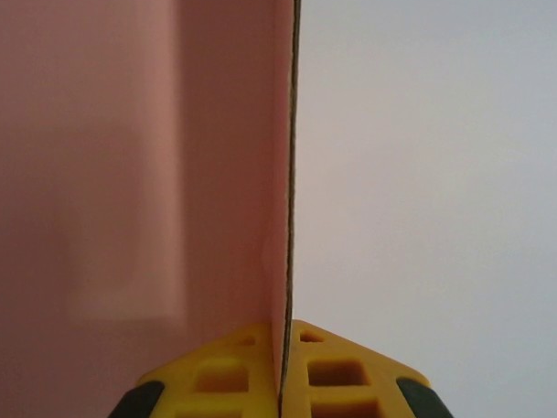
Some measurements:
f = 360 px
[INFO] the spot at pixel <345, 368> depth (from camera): 72 mm
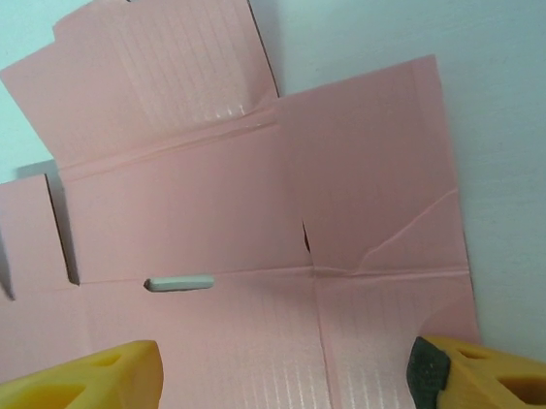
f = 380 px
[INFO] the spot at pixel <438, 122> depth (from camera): 81 mm
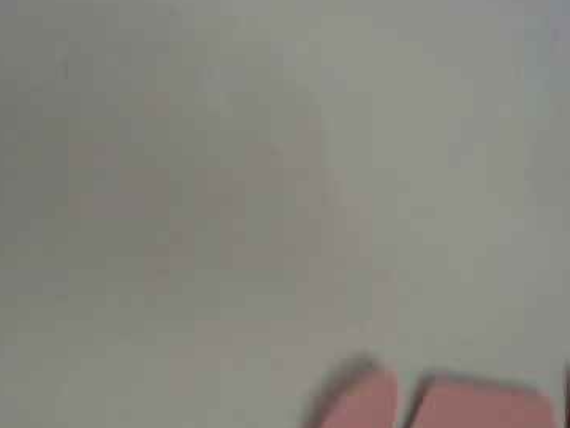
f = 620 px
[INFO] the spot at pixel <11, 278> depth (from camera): 172 mm
